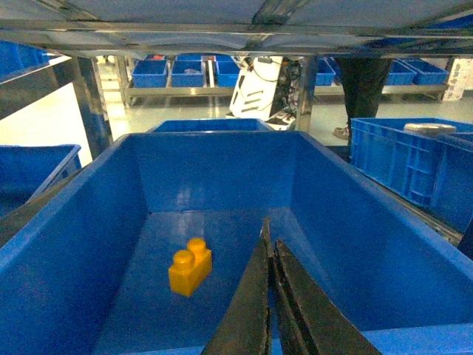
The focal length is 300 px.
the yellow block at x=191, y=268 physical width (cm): 7.4
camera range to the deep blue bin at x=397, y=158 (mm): 774
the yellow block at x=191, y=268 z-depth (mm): 408
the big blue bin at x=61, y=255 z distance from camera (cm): 28.5
